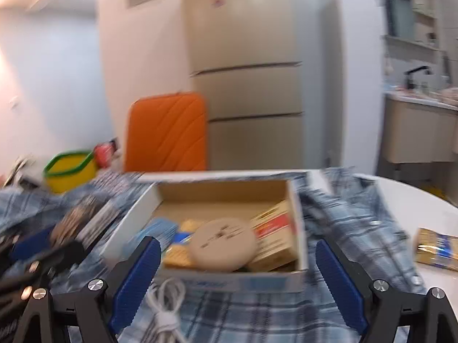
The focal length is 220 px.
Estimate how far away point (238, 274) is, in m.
0.202
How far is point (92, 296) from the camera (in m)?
0.061
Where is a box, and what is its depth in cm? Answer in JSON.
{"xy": [205, 199], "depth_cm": 38.3}
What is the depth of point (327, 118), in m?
1.393
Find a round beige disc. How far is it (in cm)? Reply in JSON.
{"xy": [223, 245], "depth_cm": 24.1}
